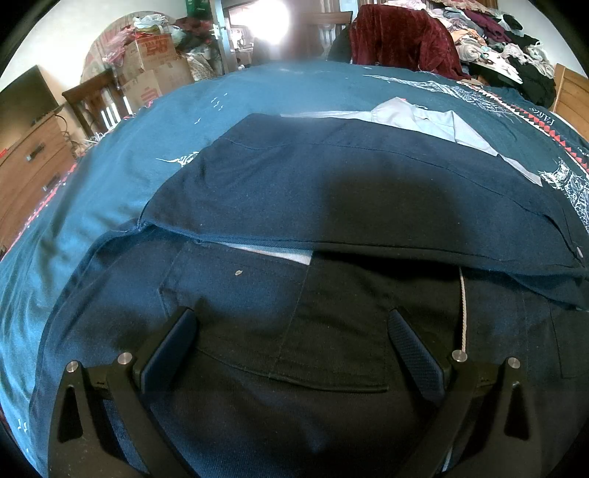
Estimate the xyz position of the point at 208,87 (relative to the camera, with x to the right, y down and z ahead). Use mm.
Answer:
(-209, -389, 429)

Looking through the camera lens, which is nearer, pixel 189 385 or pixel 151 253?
pixel 189 385

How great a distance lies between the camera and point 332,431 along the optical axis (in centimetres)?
6.3

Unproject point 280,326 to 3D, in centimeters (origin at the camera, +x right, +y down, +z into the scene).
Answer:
(-0.6, 3.7, 9.7)

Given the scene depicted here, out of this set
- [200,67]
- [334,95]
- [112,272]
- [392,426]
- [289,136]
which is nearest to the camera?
[392,426]

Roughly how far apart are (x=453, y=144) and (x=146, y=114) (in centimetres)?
56.0

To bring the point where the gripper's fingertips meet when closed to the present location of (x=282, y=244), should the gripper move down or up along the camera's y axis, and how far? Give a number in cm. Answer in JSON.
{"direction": "up", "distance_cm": 3.5}

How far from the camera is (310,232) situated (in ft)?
0.387

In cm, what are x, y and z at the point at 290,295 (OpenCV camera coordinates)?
(-0.1, 2.4, 10.6)

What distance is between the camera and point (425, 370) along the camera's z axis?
0.198ft

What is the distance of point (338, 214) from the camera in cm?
12.5

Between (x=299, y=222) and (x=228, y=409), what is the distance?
0.099 metres

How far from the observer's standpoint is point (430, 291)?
99 mm

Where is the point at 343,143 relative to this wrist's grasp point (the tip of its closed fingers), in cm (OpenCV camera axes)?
(4.4, -12.3, 4.8)

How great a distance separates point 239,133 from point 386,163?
0.154 meters

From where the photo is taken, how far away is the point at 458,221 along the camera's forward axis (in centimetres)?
11.0

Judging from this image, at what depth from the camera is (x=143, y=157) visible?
9.05 inches

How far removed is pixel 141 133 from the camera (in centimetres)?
28.2

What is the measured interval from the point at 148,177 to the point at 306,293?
0.211 m

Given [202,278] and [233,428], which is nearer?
[233,428]

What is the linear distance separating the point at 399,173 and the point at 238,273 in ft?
0.418

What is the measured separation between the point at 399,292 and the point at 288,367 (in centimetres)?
6.4

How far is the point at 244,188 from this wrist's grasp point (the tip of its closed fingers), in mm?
82

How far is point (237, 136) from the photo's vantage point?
0.692ft

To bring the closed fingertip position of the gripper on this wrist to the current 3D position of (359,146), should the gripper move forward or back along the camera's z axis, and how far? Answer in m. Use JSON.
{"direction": "forward", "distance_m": 0.041}

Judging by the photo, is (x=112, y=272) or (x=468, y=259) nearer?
(x=468, y=259)

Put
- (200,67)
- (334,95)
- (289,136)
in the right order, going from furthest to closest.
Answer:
(200,67), (334,95), (289,136)
